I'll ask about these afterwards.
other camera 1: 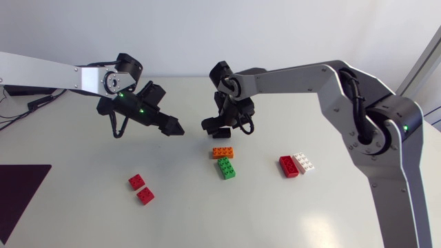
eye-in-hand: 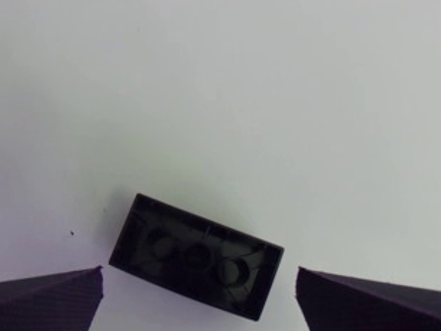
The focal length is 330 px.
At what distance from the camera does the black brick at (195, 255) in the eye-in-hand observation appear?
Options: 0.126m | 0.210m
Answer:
0.126m
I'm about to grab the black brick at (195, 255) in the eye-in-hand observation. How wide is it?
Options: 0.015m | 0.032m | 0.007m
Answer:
0.032m
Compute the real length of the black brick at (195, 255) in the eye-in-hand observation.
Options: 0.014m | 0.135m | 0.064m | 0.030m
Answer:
0.064m
